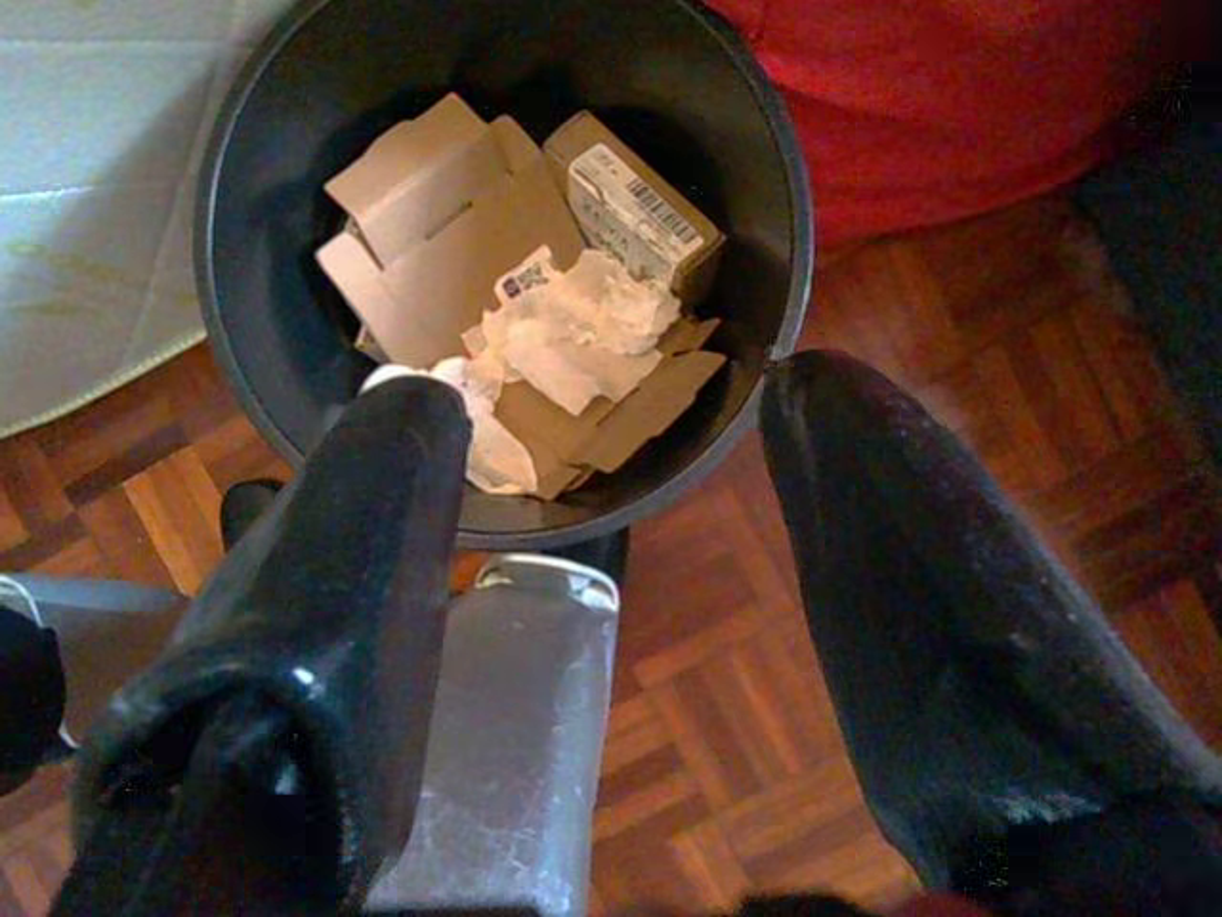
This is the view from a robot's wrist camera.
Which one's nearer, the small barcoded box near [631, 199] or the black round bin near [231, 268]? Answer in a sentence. Comparing how far the small barcoded box near [631, 199] and the black round bin near [231, 268] are from the camera, the nearer is the black round bin.
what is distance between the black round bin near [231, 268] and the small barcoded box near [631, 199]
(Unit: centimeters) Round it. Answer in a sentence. The segment joining the black round bin near [231, 268] and the small barcoded box near [631, 199] has a length of 23cm.
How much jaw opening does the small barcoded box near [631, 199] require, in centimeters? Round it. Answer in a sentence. The physical width of the small barcoded box near [631, 199] comes out to 6cm.
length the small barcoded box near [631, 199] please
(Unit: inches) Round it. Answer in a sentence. The maximum extent of the small barcoded box near [631, 199] is roughly 5in.
